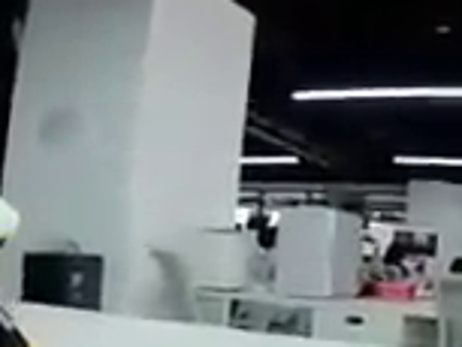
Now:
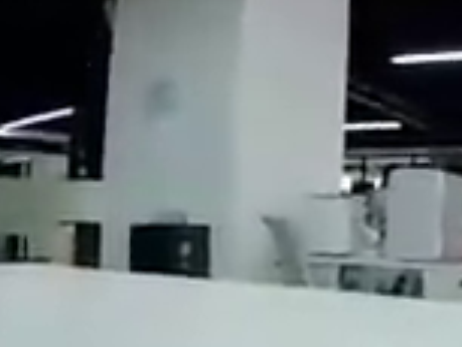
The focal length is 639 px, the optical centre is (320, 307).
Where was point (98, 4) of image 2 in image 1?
[6, 26]
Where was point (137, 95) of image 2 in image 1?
[38, 120]
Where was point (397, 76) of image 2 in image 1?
[296, 112]
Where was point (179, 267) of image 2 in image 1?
[70, 297]
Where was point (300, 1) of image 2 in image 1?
[205, 33]
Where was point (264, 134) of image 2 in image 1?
[160, 165]
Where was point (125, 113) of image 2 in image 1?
[25, 138]
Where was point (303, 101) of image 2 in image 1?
[201, 133]
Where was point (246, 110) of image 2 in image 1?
[144, 141]
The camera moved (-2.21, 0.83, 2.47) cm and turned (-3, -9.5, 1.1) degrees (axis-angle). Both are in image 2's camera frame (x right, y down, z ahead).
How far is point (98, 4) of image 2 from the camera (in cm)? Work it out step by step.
In image 1: (6, 26)
Lens distortion: too large to triangulate
Depth by eye ≈ 409.0 cm
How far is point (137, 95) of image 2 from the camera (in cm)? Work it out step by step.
In image 1: (38, 120)
Lens distortion: too large to triangulate
Depth by eye ≈ 349.9 cm
